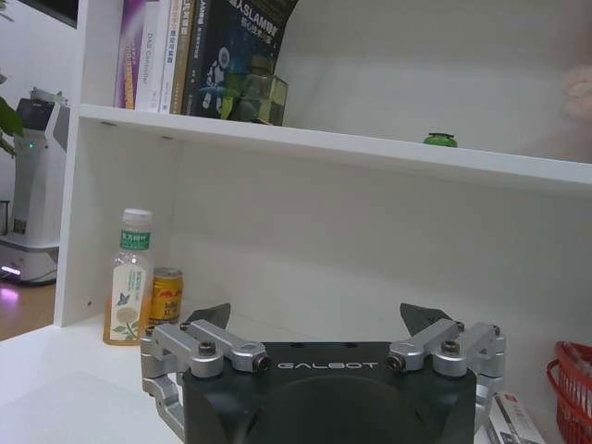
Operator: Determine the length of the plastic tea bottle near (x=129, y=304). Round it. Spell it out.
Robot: twenty centimetres
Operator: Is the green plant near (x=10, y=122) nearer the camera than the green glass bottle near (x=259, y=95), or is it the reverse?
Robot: the green glass bottle
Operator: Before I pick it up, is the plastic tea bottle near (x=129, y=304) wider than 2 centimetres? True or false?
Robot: true
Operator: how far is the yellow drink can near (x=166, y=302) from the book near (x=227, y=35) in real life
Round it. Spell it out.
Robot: forty-four centimetres
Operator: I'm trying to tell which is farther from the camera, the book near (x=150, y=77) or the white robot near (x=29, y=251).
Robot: the white robot
